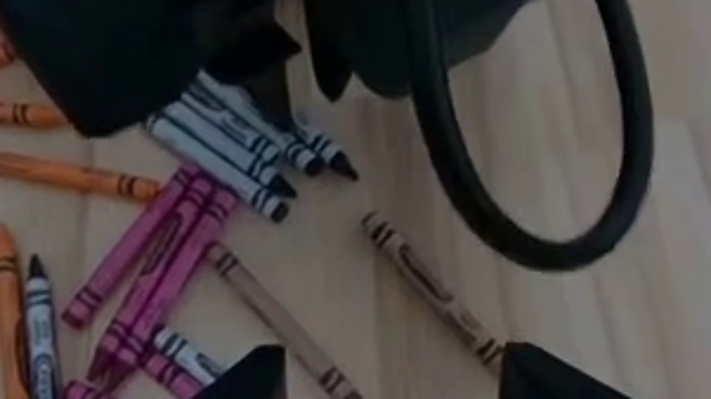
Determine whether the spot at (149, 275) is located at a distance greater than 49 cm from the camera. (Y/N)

N

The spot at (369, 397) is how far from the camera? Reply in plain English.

The camera sees the spot at (369, 397) at a depth of 27 cm.

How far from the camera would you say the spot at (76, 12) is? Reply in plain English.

From where the picture was taken, the spot at (76, 12) is about 21 cm away.

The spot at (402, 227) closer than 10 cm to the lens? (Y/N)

N

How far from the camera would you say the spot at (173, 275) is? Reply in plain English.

The estimated depth of the spot at (173, 275) from the camera is 29 cm.

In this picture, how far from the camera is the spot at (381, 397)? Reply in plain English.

Seen from the camera, the spot at (381, 397) lies at a depth of 27 cm.

